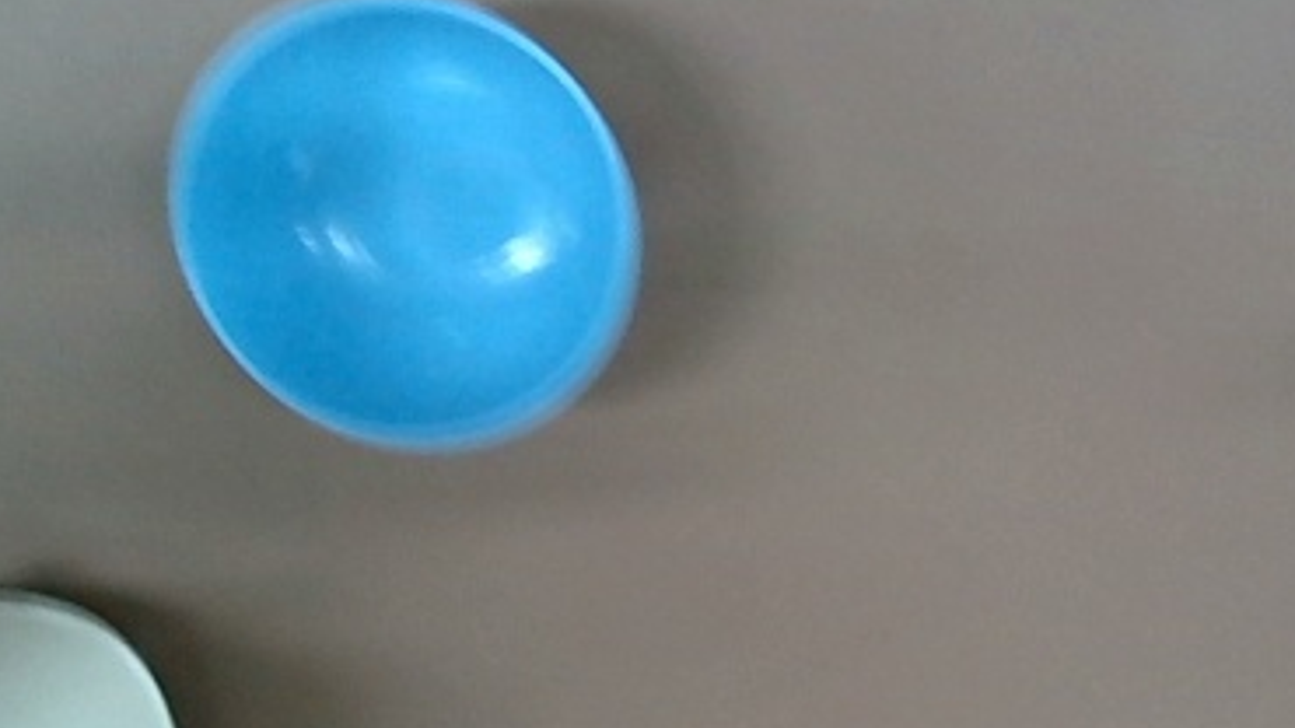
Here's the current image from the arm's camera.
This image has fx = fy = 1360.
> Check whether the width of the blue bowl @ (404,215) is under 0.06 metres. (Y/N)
N.
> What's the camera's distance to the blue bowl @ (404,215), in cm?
It's about 43.9 centimetres away.
